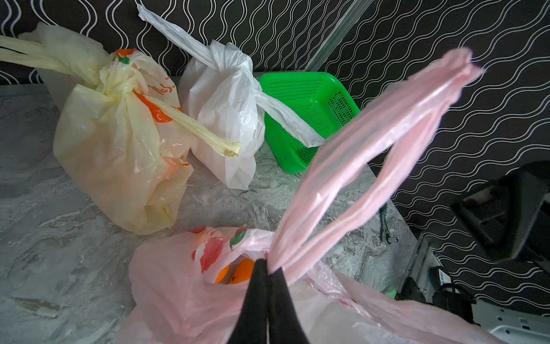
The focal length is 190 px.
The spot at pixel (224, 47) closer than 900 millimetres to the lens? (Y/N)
Y.

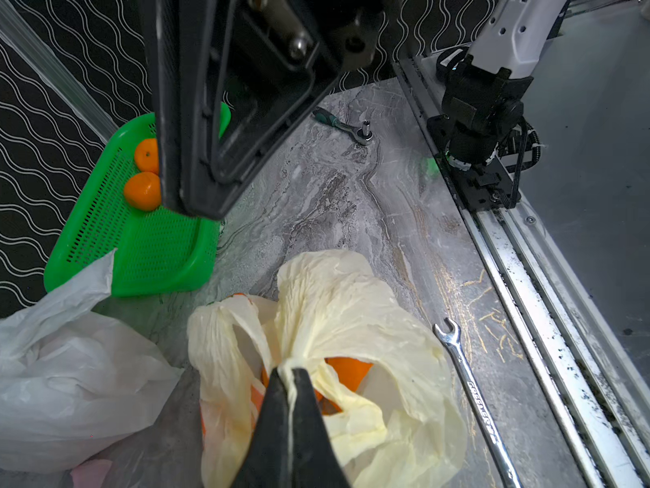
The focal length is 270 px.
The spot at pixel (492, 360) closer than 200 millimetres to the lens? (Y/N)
N.

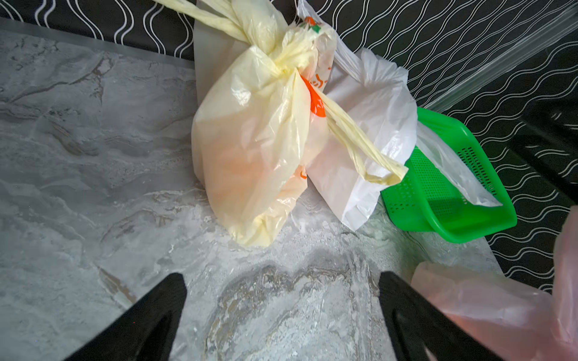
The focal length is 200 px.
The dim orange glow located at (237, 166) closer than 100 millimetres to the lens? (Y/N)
N.

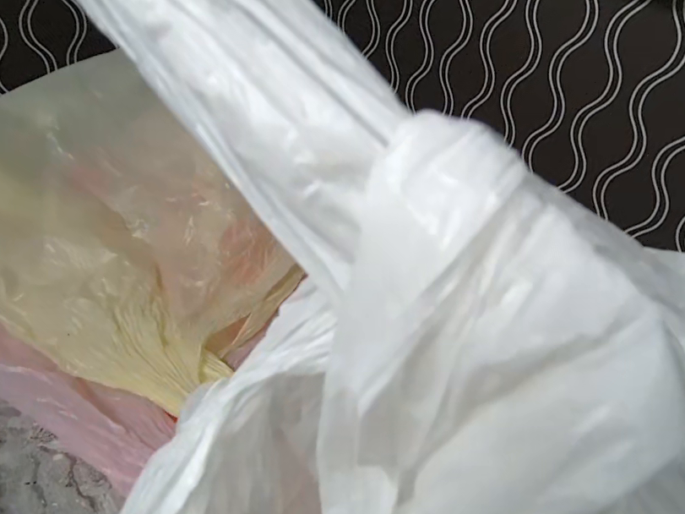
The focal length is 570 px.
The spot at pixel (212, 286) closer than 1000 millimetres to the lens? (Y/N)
Y.

